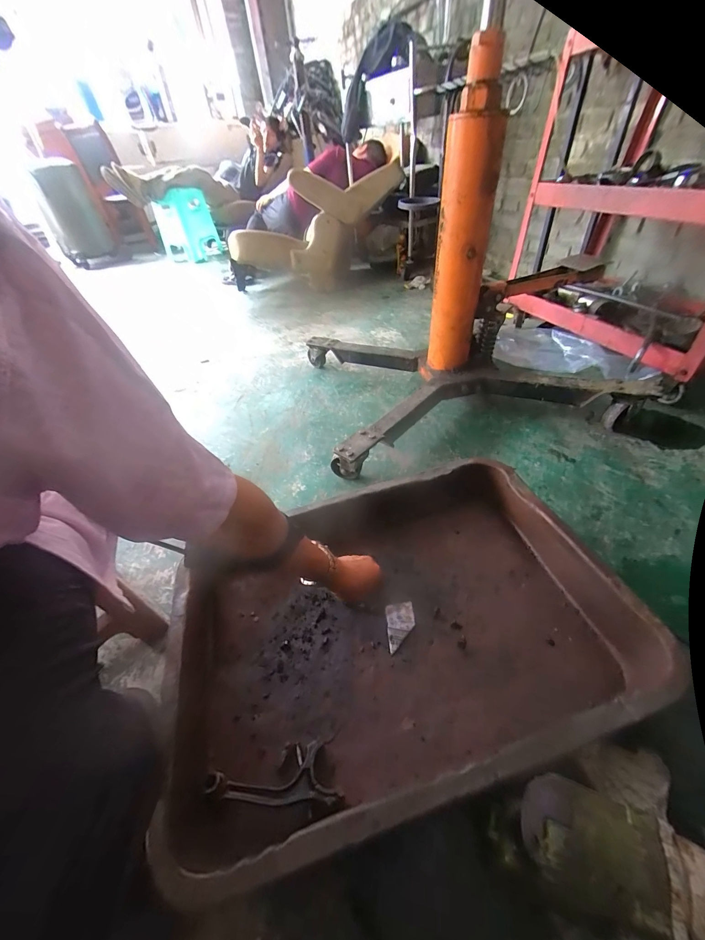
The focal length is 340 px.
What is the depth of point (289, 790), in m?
0.406
